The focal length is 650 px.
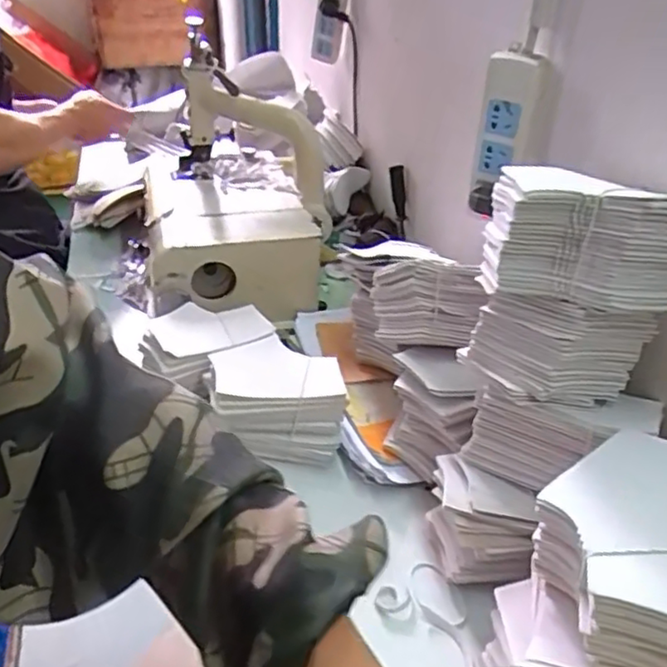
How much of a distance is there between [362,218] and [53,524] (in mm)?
901

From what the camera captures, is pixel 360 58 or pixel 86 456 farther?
pixel 360 58

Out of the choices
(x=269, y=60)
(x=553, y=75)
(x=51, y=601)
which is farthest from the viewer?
(x=269, y=60)

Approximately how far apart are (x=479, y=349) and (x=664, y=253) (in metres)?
0.167

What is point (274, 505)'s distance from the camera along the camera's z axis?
31.8 cm

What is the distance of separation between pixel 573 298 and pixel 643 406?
0.411 ft

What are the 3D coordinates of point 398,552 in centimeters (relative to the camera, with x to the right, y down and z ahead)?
(6.2, 20.9, 61.9)

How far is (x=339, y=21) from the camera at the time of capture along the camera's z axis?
1114 mm

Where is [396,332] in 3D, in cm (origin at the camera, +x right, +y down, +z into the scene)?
(6.8, -0.1, 70.4)

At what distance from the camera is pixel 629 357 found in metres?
0.513

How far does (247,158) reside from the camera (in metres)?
1.041

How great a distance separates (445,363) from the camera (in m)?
0.676

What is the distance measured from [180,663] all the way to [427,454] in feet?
1.026

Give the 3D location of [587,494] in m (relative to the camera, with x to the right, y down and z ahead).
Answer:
(0.172, 0.109, 0.441)

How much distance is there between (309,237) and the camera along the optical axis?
0.840 meters

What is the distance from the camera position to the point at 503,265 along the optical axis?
0.508 metres

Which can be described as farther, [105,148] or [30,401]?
[105,148]

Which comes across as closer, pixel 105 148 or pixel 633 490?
pixel 633 490

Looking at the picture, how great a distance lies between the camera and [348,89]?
4.075 feet

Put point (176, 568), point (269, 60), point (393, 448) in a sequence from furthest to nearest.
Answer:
point (269, 60), point (393, 448), point (176, 568)

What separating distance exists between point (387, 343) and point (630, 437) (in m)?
0.349

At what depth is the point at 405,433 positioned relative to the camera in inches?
27.15

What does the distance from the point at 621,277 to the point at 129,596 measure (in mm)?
457
